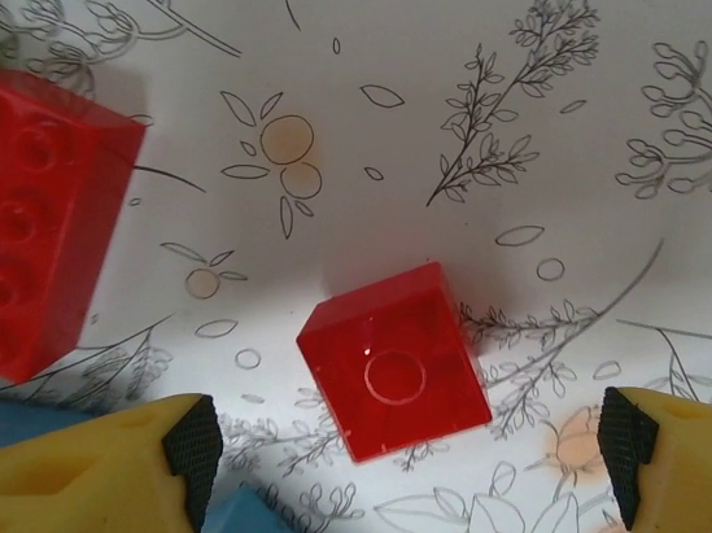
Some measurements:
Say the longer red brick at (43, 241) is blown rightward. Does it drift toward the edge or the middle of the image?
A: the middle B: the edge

A

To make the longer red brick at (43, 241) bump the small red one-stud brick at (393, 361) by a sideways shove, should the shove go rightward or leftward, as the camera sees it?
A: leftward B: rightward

B

